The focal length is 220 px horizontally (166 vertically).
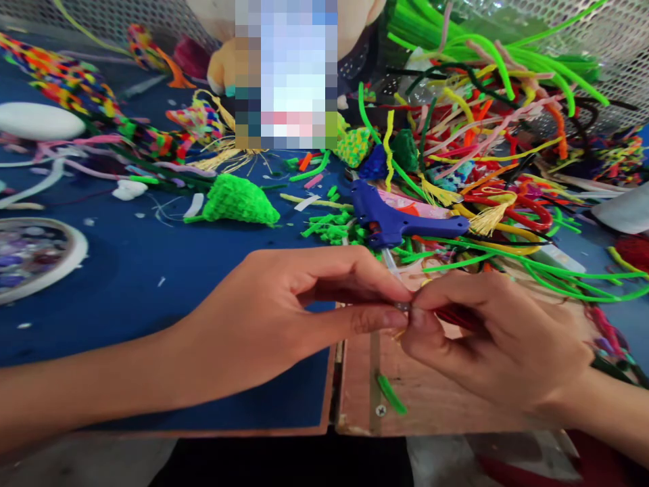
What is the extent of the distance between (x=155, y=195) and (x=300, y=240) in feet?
0.485

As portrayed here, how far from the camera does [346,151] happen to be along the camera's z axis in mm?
271

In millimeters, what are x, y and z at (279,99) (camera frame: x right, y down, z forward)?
(-75, -333, 396)

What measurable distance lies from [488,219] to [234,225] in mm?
269

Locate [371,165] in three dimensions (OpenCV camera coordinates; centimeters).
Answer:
(6.0, -12.8, 26.3)

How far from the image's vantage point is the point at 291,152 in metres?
0.295

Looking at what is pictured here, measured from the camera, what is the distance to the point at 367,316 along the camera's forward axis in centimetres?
9.4

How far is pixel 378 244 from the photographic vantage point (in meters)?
0.187

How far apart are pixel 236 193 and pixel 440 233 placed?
18.8 cm

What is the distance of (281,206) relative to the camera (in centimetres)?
23.0

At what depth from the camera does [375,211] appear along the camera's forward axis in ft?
0.660

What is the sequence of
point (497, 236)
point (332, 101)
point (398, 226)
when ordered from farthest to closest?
1. point (332, 101)
2. point (497, 236)
3. point (398, 226)

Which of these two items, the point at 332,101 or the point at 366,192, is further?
the point at 332,101

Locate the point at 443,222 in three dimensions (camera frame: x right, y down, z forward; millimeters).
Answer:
(117, -28, 199)

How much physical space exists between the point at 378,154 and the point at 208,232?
0.719ft

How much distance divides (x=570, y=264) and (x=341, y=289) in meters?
0.281

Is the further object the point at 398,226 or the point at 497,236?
the point at 497,236

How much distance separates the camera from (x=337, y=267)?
92mm

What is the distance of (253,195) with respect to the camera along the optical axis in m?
0.192

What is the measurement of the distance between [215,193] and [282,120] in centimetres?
31.7

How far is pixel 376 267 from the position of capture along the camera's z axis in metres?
0.093

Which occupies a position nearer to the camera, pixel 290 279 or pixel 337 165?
pixel 290 279

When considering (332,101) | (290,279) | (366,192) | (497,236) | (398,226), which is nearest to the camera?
(290,279)
